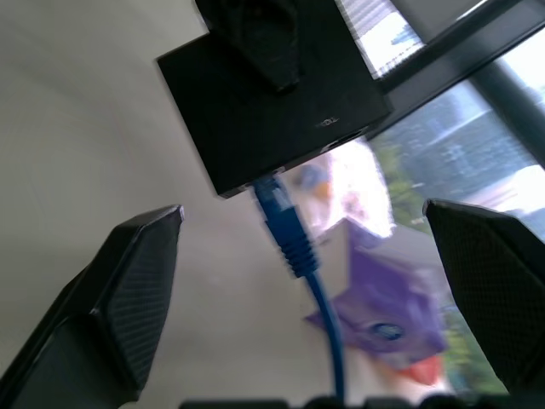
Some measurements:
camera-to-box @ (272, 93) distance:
112 millimetres
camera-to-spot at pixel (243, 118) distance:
113 millimetres
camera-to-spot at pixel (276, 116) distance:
112 millimetres
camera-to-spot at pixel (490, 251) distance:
72 millimetres
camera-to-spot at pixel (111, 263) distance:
65 millimetres
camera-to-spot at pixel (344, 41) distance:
110 millimetres
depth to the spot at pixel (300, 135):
110 millimetres
